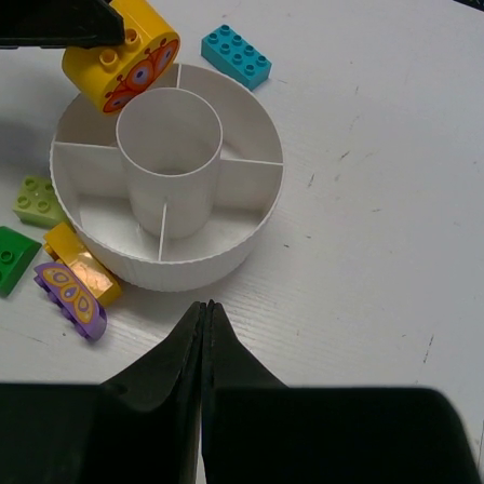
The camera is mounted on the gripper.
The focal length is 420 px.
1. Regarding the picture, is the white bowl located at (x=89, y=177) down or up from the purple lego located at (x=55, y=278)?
up
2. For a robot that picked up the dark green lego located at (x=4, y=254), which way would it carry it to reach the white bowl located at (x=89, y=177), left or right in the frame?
right
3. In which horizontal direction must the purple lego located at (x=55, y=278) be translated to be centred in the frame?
right
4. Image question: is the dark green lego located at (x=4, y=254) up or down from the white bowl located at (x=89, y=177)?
down
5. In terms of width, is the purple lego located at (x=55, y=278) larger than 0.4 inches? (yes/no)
yes
